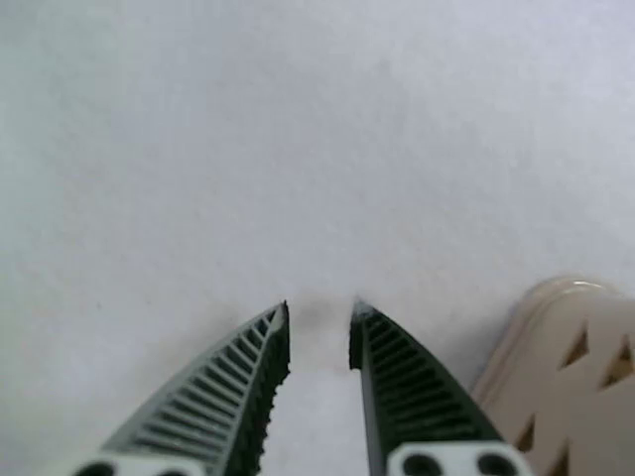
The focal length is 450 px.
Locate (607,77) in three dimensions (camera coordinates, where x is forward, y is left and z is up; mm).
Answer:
(136, -91, 47)

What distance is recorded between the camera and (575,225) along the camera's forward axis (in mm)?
140

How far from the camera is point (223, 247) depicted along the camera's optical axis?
144mm

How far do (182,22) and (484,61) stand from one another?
3.61 inches

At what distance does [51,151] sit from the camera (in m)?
0.143

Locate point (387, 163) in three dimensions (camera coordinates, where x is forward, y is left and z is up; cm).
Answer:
(14.0, -2.5, 2.1)

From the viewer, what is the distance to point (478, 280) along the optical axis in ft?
0.460

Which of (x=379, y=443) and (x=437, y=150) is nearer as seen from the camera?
(x=379, y=443)

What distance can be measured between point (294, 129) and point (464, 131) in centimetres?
5.2

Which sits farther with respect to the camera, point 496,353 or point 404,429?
point 496,353

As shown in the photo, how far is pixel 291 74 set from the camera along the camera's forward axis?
14.0 centimetres

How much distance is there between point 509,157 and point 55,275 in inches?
5.83

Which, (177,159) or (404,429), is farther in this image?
(177,159)

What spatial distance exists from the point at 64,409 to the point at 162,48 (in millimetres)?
121

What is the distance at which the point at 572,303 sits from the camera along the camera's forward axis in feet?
0.440

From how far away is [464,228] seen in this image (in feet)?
0.458

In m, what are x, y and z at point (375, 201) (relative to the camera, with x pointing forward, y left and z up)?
(0.140, -0.021, 0.010)

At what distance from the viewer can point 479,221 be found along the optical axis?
0.458 ft

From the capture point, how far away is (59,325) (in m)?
0.148

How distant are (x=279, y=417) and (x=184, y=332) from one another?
4.2 centimetres
